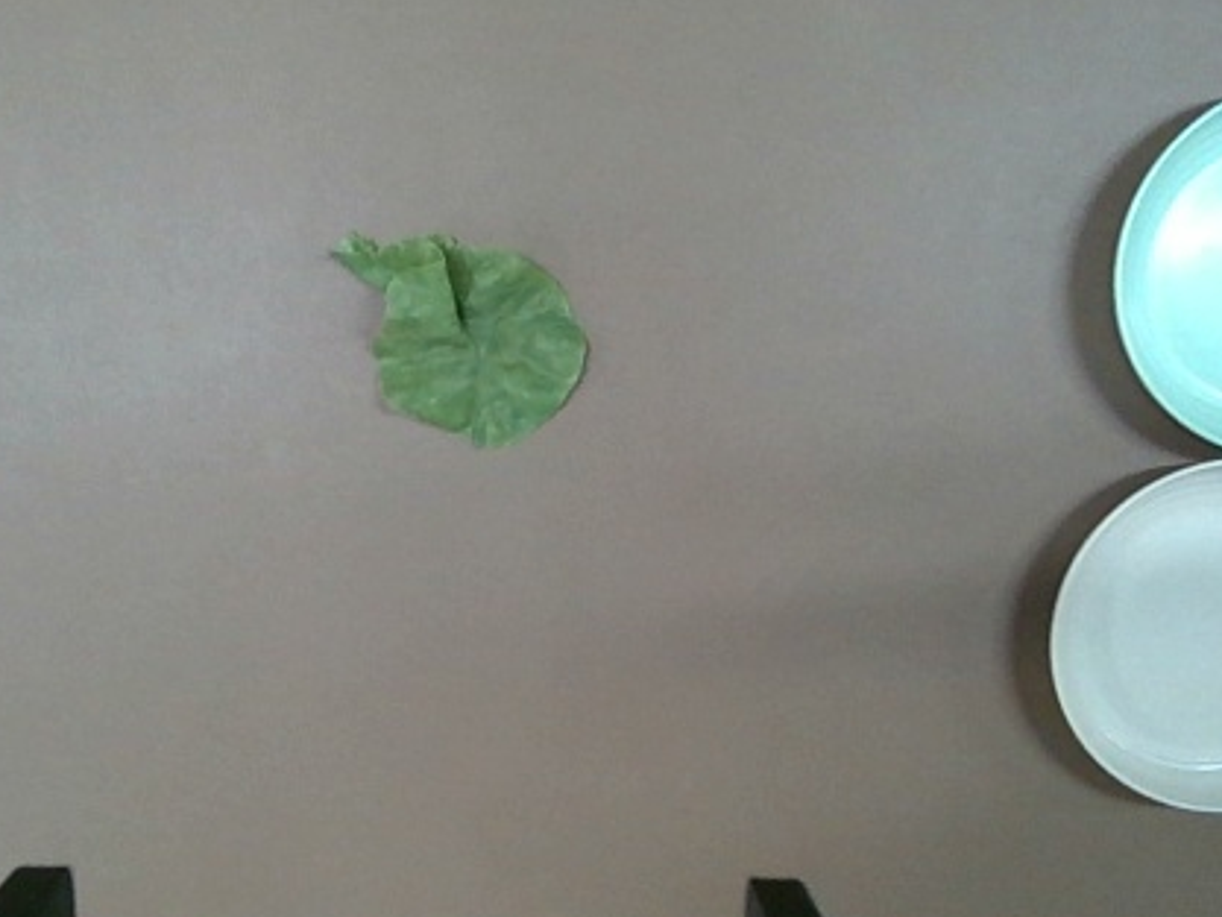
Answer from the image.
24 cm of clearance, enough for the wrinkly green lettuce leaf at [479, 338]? yes
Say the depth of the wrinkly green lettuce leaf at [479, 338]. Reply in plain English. Looks like 62.7 cm.
